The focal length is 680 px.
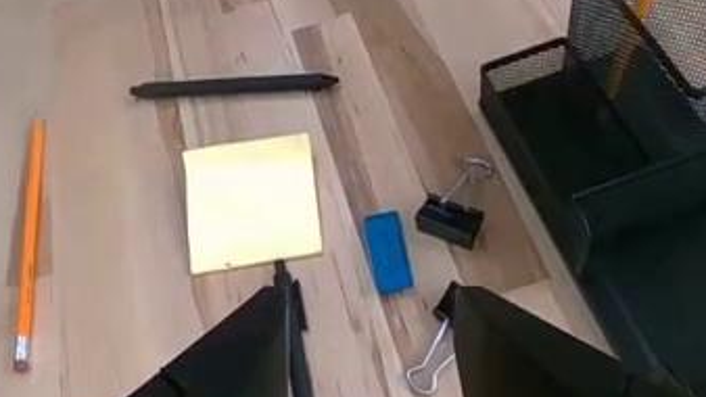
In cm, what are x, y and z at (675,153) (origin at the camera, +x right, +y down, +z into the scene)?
(15.5, -2.2, 33.5)

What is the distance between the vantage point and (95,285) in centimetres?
39.1

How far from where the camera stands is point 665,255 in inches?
13.78

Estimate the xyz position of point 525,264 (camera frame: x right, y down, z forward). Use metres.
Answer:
(0.089, 0.034, 0.361)

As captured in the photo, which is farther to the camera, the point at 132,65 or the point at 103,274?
the point at 132,65

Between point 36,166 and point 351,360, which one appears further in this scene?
point 36,166

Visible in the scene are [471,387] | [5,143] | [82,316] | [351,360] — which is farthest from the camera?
[5,143]

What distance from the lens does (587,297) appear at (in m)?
0.34

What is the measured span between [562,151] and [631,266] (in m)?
0.08

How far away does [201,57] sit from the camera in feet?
1.56

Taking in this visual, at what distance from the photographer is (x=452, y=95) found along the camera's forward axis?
0.43m

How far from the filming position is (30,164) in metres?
0.45

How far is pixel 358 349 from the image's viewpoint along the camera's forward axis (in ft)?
1.15

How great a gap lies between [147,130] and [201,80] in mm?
52

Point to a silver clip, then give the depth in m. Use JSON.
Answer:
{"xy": [427, 370], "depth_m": 0.338}

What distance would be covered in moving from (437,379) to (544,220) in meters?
0.10

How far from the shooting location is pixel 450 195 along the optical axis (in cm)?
38.8

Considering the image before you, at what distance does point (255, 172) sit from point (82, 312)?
129 millimetres
